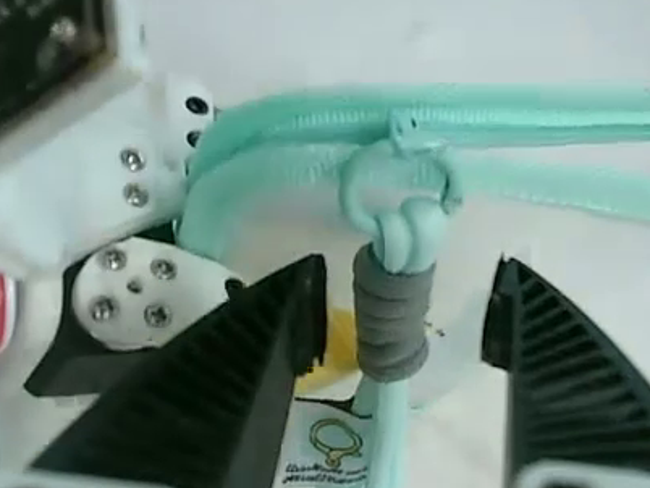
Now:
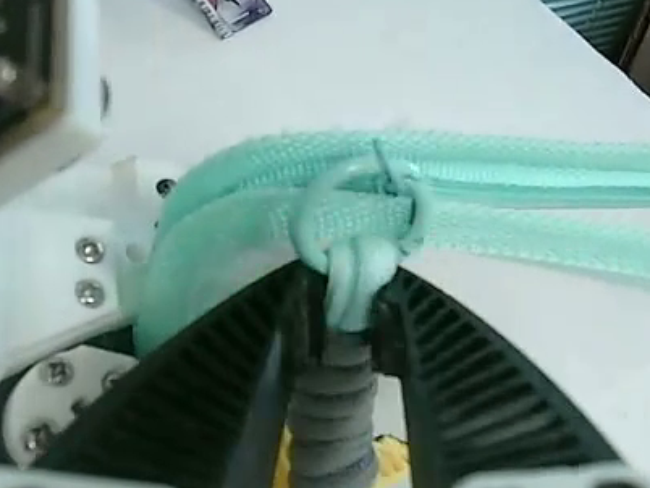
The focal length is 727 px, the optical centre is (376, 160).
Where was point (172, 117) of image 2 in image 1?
[194, 34]
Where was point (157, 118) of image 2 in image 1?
[180, 36]
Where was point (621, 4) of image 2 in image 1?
out of view
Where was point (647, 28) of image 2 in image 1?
out of view
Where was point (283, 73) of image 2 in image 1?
out of view
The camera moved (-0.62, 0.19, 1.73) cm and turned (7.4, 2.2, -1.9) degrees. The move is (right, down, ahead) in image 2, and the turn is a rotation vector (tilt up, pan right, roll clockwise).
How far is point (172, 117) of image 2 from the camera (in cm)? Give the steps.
In image 1: (194, 34)
Lens distortion: small
Without the rotation = (194, 34) rotated by (-7.4, -2.2, 1.9) degrees = (170, 122)
Shift in y = 122 − 117 = 5 px, too small to triangulate
Depth ≈ 41.7 cm
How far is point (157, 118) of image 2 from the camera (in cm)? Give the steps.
In image 1: (180, 36)
Lens distortion: small
Without the rotation = (180, 36) rotated by (-7.4, -2.2, 1.9) degrees = (155, 123)
Shift in y = 123 − 118 = 5 px, too small to triangulate
Depth ≈ 41.3 cm
